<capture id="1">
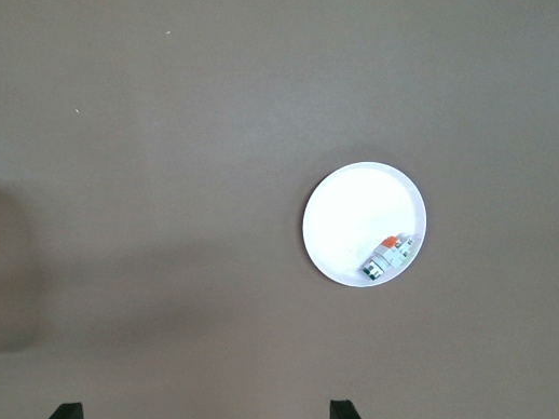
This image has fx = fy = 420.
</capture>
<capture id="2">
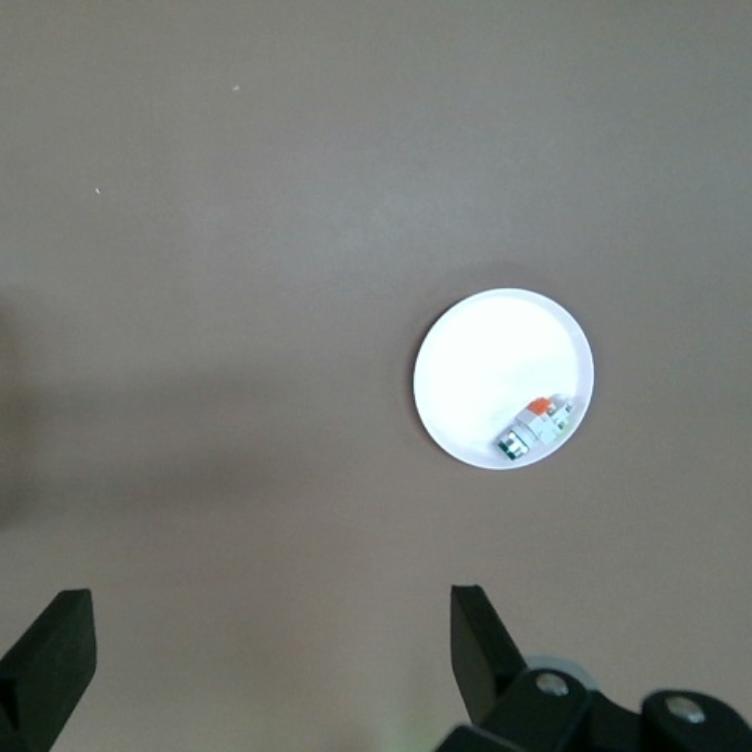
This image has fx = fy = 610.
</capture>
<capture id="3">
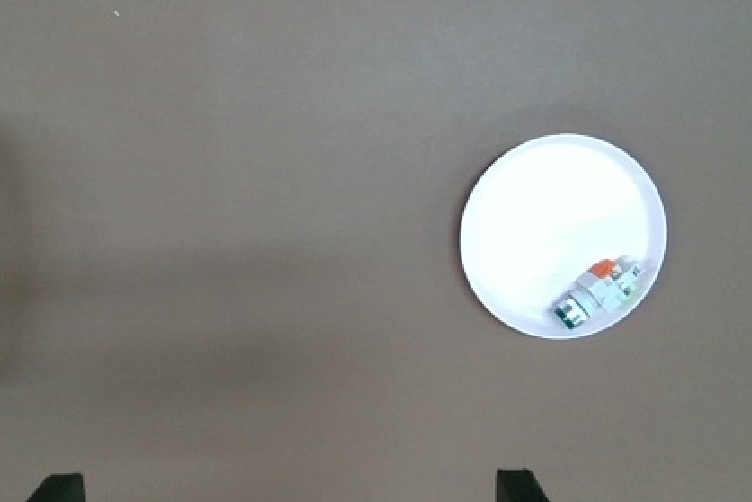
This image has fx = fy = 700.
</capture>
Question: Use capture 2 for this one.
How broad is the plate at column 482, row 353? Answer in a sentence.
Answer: From the image, the width of the plate at column 482, row 353 is estimated at 18.8 cm.

